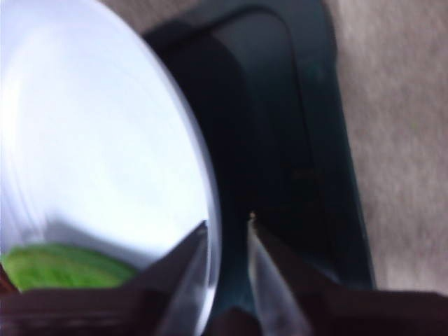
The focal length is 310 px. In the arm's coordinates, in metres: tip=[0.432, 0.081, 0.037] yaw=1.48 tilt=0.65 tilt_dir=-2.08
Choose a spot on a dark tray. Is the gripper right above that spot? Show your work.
Dark tray: pixel (250, 63)
Spot straight below the gripper: (232, 242)
Gap right in the image ≈ 0.001 m
Gap up in the image ≈ 0.069 m
Image right, in the arm's axes = (cos(yaw), sin(yaw)) = (cos(1.48), sin(1.48)) = (0.091, 0.996)
Image up, in the arm's axes = (-sin(yaw), cos(yaw)) = (-0.996, 0.091)
Move = gap right * image right + gap up * image up = 0.001 * (0.091, 0.996) + 0.069 * (-0.996, 0.091) = (-0.069, 0.007) m
New position = tip + move = (0.432, 0.081) + (-0.069, 0.007) = (0.363, 0.088) m
Length of the move = sqrt((-0.069)^2 + 0.007^2) = 0.069 m
Lined up (within 0.02 m)? 0.069 >= 0.02, so no
